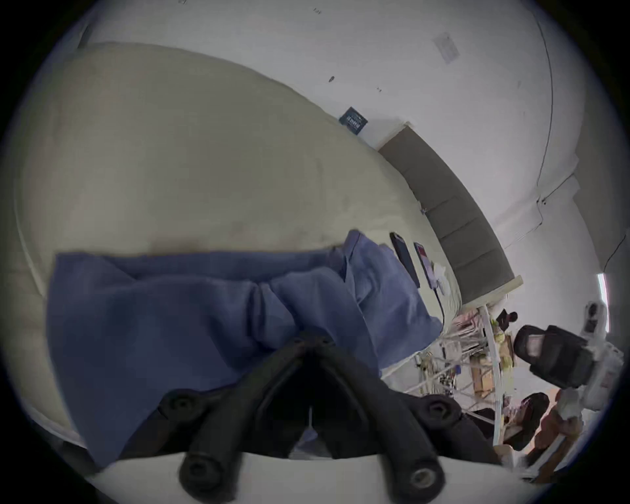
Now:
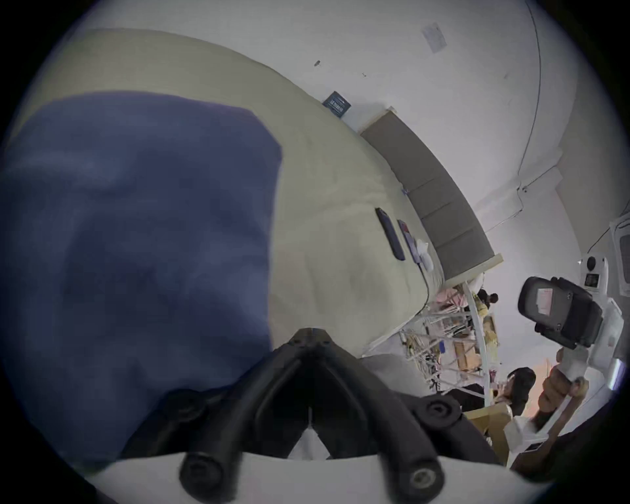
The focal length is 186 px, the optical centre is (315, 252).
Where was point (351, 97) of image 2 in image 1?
[368, 112]
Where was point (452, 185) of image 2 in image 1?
[471, 204]
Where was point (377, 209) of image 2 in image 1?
[391, 233]
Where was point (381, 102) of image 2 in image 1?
[398, 117]
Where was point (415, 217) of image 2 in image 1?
[433, 238]
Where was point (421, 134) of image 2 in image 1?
[439, 149]
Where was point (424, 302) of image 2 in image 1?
[439, 330]
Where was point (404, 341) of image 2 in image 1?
[418, 363]
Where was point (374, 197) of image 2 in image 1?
[389, 220]
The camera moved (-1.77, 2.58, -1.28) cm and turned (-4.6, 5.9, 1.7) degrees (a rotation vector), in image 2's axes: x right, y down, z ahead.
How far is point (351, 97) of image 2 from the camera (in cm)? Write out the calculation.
Match in image 1: (368, 112)
Lens distortion: too large to triangulate
Estimated depth ≈ 92.6 cm
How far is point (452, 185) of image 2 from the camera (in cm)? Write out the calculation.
Match in image 1: (471, 204)
Lens distortion: too large to triangulate
Estimated depth ≈ 73.0 cm
